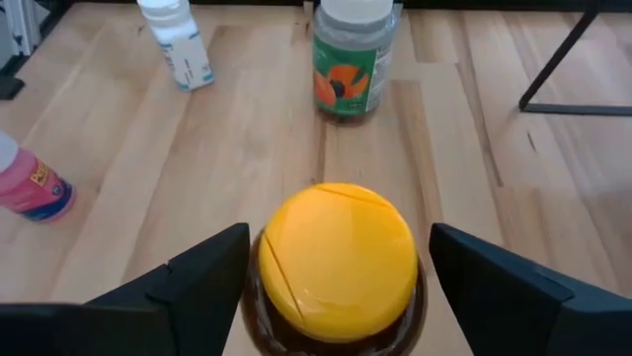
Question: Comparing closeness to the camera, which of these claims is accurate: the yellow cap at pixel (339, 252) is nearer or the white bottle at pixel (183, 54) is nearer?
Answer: the yellow cap is nearer

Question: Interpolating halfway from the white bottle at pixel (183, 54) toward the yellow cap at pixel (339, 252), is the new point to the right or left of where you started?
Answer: right

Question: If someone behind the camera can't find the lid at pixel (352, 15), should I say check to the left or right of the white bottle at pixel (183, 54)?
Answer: right

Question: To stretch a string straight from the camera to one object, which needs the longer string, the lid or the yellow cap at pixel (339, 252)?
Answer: the lid

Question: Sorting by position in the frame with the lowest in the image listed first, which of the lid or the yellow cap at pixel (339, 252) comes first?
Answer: the yellow cap

